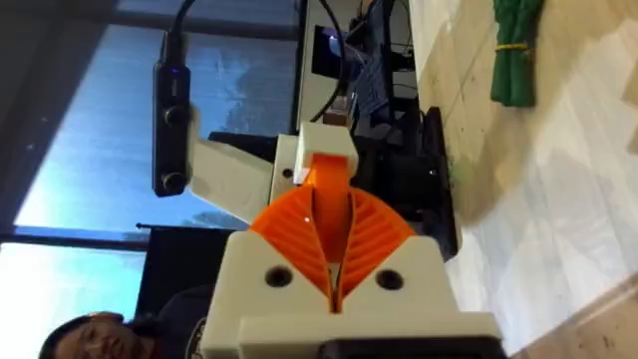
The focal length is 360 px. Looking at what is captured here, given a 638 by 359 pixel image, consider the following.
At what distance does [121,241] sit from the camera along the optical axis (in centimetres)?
191.1

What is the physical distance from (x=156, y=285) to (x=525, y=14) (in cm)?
174.4

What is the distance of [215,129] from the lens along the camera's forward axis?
2.18 m

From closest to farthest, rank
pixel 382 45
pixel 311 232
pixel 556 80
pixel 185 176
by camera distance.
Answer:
pixel 311 232 < pixel 556 80 < pixel 185 176 < pixel 382 45

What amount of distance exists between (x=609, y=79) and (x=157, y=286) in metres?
1.78

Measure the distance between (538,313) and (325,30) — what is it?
1.79 m

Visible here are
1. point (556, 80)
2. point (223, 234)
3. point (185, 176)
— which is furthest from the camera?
point (223, 234)

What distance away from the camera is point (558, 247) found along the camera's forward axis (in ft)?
0.79

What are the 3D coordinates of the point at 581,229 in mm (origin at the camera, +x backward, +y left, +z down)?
(-222, -157, 34)

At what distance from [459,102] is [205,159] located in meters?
0.28

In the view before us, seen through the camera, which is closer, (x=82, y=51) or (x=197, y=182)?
(x=197, y=182)

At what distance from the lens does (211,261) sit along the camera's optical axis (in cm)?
167.7

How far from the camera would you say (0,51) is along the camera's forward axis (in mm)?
2171

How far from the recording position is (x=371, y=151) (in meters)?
0.40

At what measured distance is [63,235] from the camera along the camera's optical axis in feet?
6.23

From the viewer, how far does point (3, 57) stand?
2.18 m

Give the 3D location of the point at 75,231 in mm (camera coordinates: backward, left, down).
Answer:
(-1912, 1303, 303)

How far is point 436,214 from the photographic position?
0.43 m

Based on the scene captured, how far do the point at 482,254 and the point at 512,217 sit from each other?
0.196ft

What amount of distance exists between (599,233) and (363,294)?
17.9 cm

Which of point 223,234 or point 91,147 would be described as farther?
point 91,147

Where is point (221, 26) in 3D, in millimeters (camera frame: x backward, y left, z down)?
(-2384, 664, -969)

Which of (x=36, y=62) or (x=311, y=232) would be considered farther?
(x=36, y=62)
